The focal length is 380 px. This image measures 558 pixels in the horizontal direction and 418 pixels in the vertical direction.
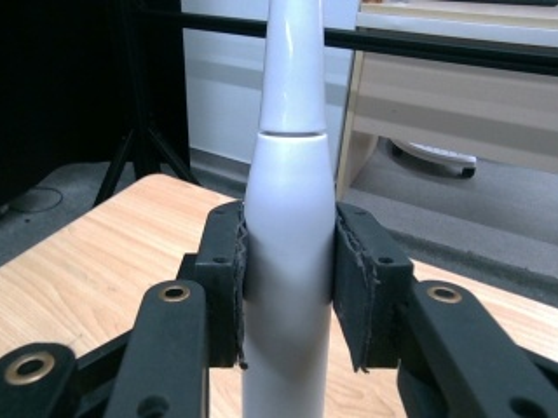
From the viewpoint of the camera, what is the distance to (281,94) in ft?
0.282

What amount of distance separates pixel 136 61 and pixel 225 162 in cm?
59.4

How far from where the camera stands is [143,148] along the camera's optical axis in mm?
1466

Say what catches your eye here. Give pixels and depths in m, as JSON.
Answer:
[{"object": "electric toothbrush", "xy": [288, 253], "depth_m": 0.091}]

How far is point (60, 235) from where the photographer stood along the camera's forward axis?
45.0 cm

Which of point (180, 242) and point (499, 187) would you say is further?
point (499, 187)

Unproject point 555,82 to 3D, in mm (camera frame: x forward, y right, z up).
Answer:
(1099, 766, 352)

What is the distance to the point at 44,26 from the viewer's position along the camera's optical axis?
4.037ft

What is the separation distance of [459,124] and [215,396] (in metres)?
1.221

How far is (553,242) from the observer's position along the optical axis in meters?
1.438

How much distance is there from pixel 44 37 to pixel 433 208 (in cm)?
158.8

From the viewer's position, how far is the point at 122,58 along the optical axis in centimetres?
127.1

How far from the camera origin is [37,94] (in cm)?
129.1

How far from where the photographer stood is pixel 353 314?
0.084 m

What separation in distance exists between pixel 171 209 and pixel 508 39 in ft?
3.518

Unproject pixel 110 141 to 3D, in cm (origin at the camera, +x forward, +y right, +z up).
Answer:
(166.6, -76.3, 30.4)

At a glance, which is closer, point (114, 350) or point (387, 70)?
point (114, 350)

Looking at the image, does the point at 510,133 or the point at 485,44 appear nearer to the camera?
the point at 485,44
